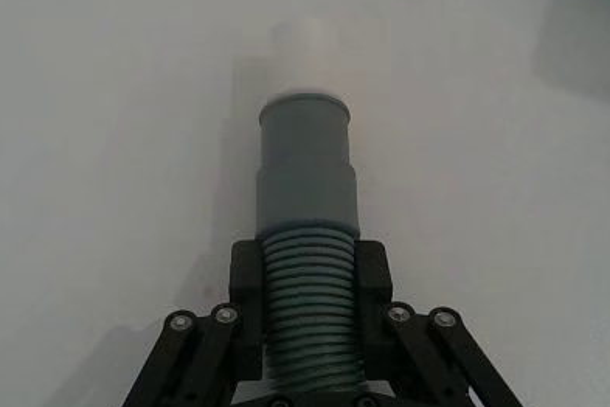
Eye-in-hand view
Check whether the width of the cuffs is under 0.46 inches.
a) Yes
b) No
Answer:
b) No
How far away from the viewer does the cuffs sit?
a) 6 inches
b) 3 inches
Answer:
a) 6 inches
